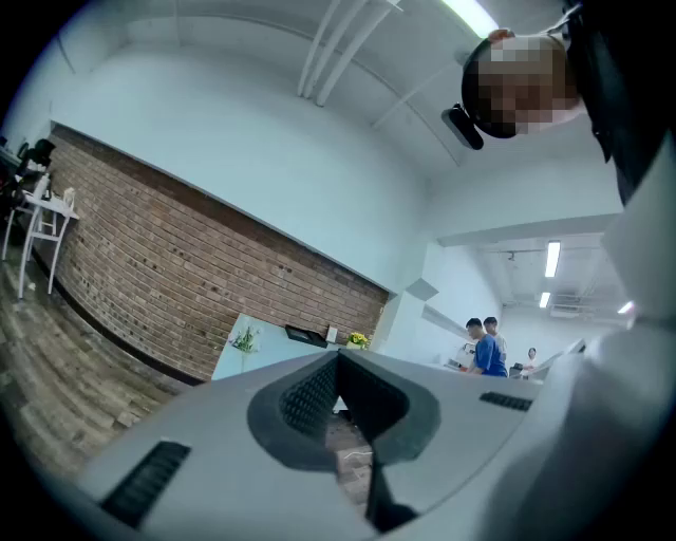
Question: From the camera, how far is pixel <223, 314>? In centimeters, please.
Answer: About 102 cm from the camera.

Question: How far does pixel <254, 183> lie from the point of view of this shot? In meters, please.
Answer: The camera is 1.00 m from pixel <254, 183>.

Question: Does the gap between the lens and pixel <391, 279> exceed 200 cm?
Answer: No.

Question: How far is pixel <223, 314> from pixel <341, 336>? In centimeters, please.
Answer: Approximately 104 cm.

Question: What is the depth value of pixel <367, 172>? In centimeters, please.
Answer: Looks like 145 cm.

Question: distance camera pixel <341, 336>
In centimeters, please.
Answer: It's about 147 cm away.

